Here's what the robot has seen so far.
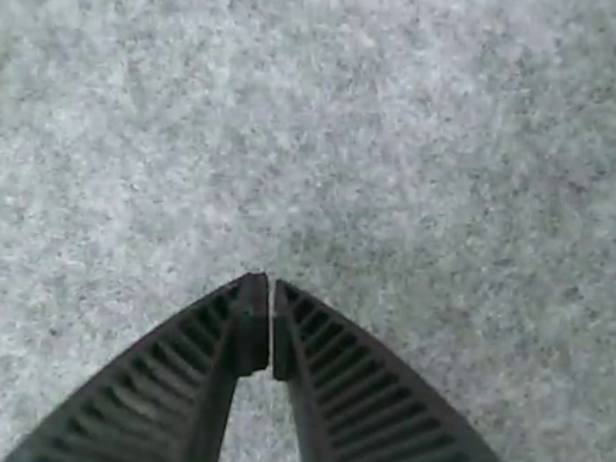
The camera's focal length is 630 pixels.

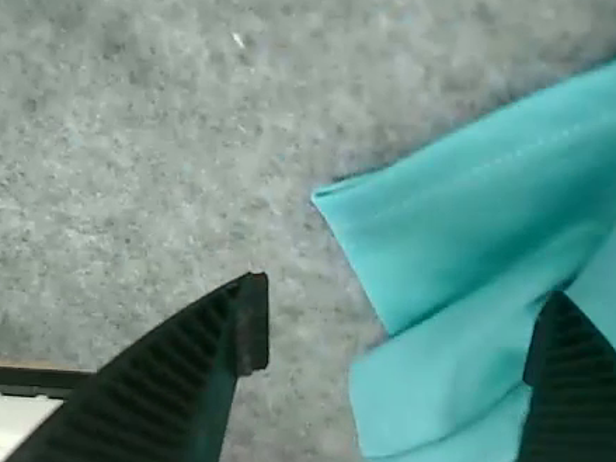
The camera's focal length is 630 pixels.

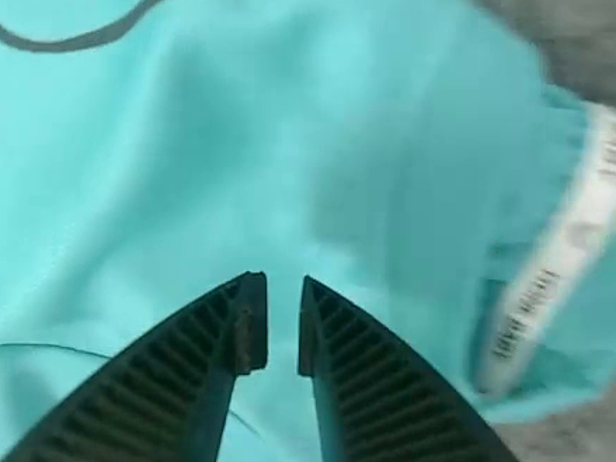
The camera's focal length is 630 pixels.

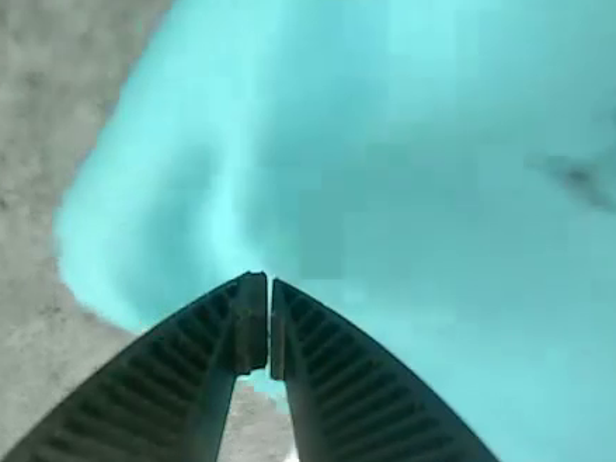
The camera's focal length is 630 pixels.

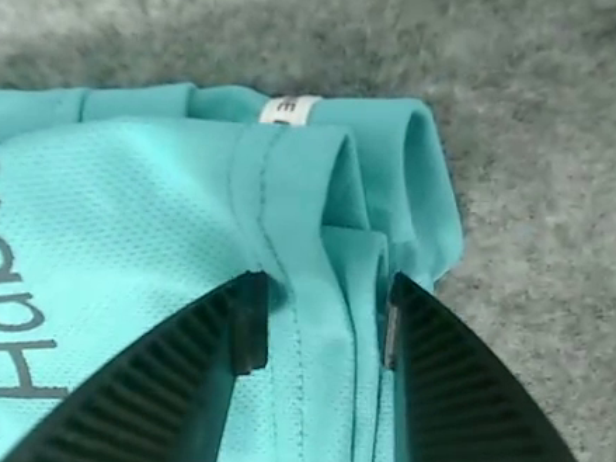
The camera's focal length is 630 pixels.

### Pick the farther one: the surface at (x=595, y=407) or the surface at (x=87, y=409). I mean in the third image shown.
the surface at (x=595, y=407)

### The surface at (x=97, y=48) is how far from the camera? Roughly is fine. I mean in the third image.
0.14 metres

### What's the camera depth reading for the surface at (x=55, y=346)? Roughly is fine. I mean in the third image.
0.17 metres

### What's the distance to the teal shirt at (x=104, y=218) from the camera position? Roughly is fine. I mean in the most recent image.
0.12 metres

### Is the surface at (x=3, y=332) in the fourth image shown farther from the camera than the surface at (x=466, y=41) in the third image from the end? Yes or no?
yes

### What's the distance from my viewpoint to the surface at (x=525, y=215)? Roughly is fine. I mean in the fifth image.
0.14 metres

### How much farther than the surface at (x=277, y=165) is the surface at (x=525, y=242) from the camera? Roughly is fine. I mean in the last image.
0.03 metres

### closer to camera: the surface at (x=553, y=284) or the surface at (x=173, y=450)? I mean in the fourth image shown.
the surface at (x=173, y=450)

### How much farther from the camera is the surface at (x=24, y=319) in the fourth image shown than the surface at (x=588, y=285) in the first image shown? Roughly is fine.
0.04 metres

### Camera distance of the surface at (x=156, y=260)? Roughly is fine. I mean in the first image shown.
0.14 metres

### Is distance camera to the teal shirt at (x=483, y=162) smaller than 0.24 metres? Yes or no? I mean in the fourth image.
yes

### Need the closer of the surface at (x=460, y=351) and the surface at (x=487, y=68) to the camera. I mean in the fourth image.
the surface at (x=487, y=68)

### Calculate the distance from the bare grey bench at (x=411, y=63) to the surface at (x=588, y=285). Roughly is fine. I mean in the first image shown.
0.06 metres

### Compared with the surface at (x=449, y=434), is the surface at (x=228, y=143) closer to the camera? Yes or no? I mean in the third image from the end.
no

